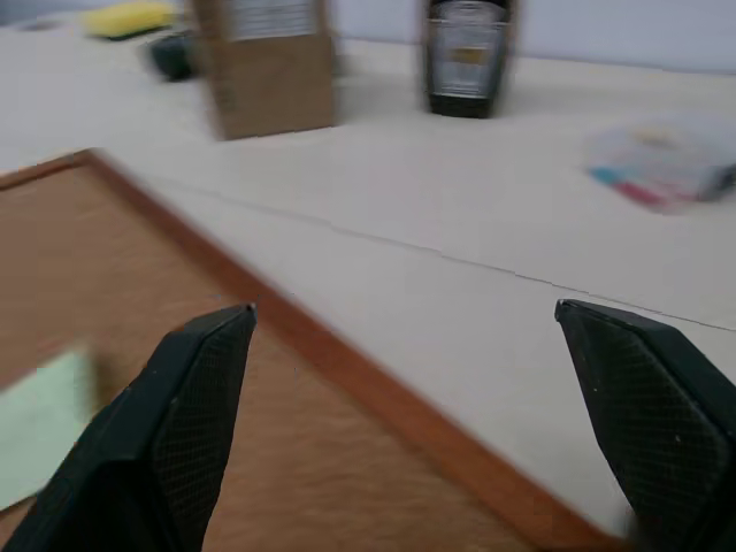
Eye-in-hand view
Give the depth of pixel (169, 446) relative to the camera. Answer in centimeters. 6.0 centimeters, roughly.
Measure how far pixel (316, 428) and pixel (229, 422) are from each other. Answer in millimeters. Estimated: 79 millimeters.
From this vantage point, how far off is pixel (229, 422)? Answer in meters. It's 0.084 meters away.
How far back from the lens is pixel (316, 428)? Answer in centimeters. I'd say 15.8 centimeters.
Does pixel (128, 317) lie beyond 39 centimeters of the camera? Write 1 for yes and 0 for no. 0
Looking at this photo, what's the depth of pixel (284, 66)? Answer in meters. That's 0.353 meters.
